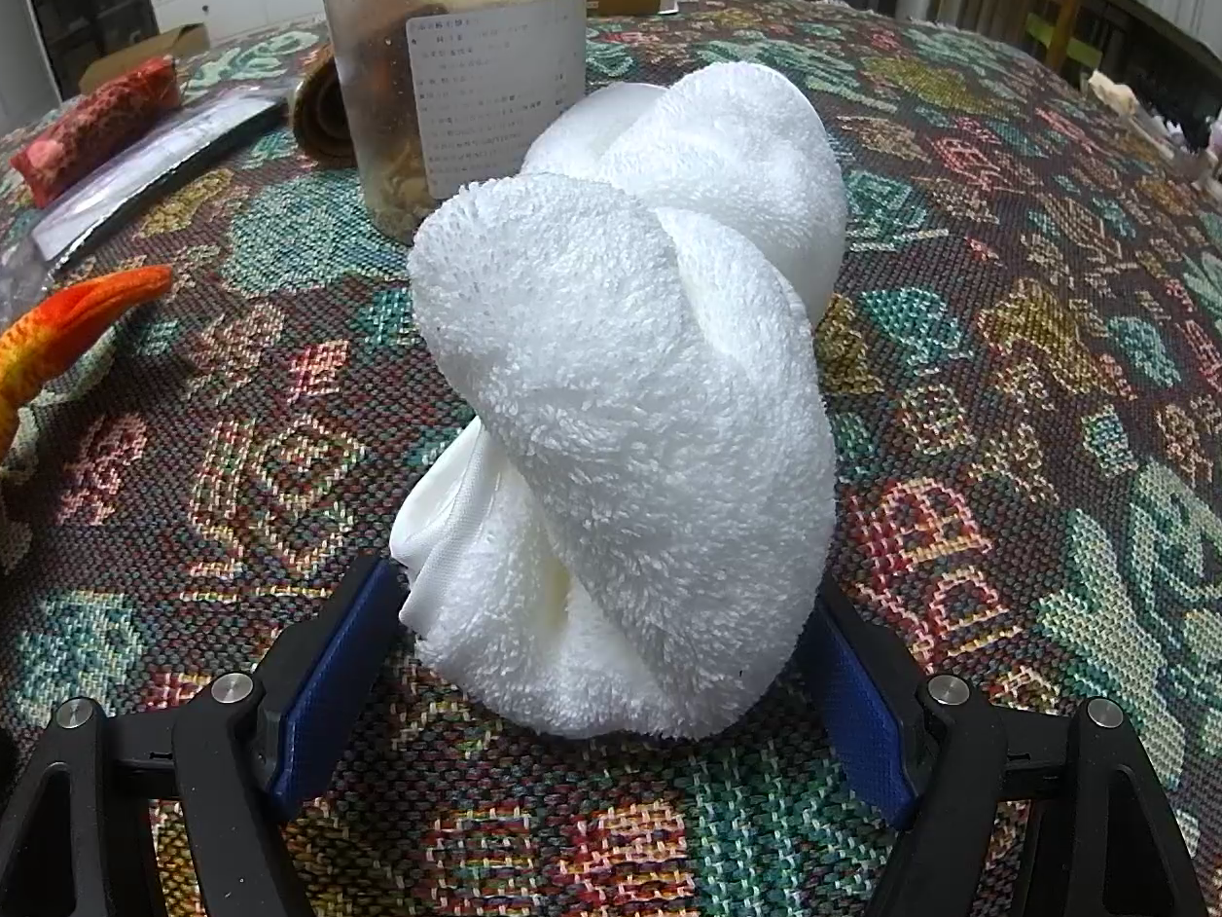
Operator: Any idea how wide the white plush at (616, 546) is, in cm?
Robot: 4.1
